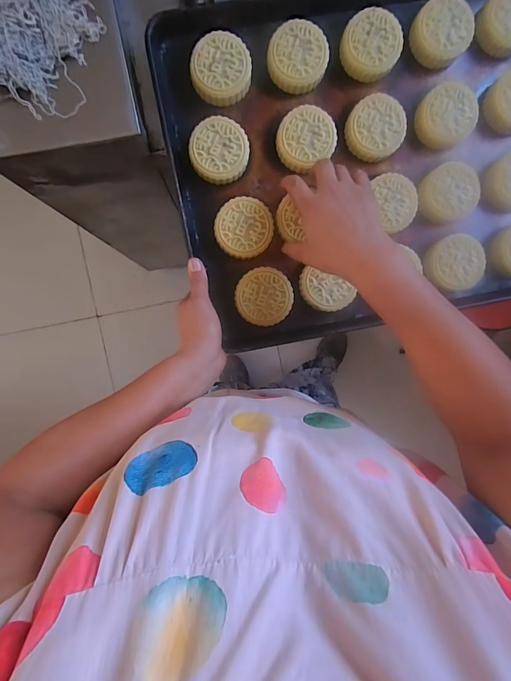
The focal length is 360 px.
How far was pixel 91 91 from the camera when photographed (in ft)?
1.305

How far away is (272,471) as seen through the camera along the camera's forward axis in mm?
248

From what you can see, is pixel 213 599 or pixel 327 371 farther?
pixel 327 371

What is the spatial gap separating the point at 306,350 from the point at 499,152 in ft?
2.953

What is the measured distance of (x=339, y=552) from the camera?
212 millimetres

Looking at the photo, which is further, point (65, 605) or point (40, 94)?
point (40, 94)

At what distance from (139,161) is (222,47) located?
6.33 inches

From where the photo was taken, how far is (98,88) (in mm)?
398

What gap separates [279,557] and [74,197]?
1.786ft

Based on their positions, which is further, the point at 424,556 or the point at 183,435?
the point at 183,435

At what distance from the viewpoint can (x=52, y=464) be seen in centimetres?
30.4

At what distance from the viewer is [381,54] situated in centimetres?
42.9

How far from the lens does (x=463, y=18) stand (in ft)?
1.410

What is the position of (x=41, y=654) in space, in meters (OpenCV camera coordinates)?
(-0.084, 0.123, 0.143)

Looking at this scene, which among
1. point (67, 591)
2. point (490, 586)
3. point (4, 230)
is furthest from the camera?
point (4, 230)

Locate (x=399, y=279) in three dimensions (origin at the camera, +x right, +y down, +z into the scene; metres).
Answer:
(0.132, -0.056, 0.334)

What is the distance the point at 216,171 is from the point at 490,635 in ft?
1.496

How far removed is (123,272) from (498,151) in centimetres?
109.3

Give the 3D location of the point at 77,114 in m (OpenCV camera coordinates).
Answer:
(-0.194, -0.247, 0.397)

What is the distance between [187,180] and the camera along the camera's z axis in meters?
0.447

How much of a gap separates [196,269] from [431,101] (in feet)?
1.149

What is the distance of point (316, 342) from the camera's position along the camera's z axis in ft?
4.329

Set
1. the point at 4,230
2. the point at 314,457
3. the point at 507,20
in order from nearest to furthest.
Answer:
the point at 314,457 → the point at 507,20 → the point at 4,230
